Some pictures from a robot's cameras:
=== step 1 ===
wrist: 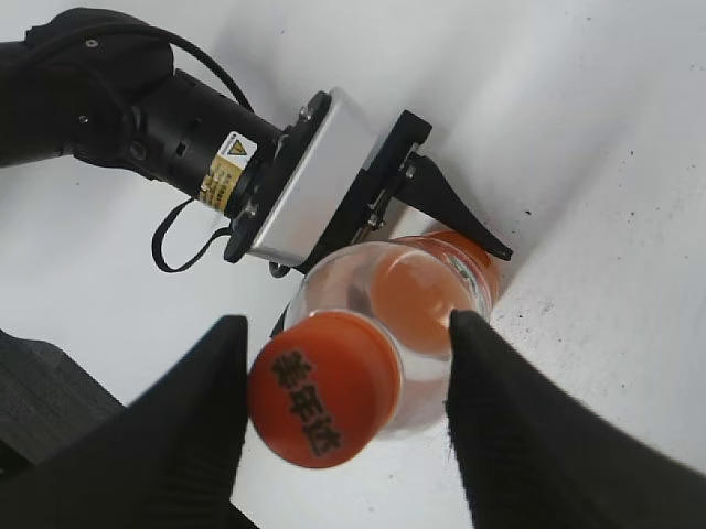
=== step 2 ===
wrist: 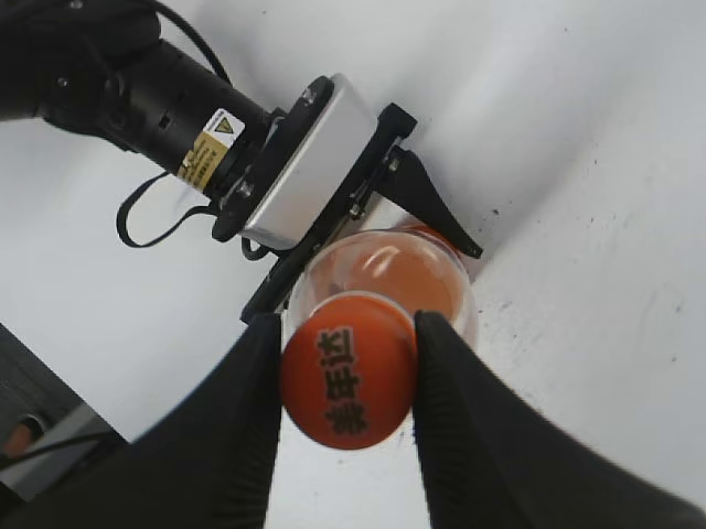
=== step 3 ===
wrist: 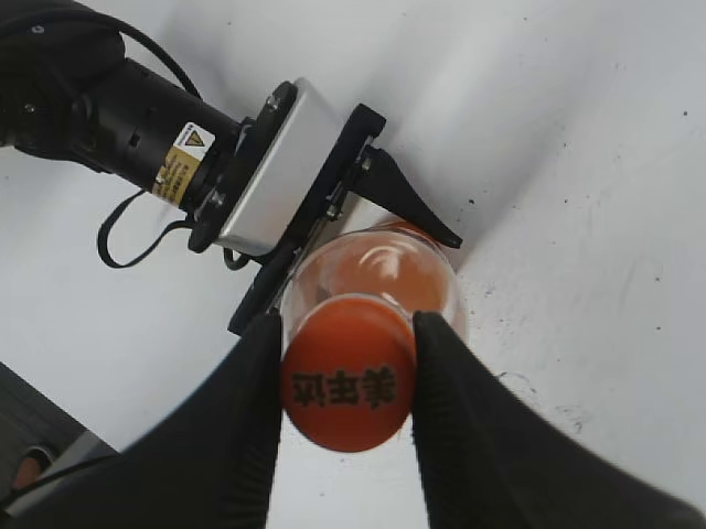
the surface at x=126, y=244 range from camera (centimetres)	38.7
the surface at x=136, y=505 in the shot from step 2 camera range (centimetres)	5.9
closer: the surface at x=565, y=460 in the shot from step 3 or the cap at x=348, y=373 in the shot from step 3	surface at x=565, y=460 in the shot from step 3
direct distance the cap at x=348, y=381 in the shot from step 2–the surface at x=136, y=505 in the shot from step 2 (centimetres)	5.5
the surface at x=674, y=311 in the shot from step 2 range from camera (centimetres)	31.6
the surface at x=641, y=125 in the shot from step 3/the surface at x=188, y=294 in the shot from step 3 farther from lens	surface at x=188, y=294 in the shot from step 3
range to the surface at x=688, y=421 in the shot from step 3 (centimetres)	32.2
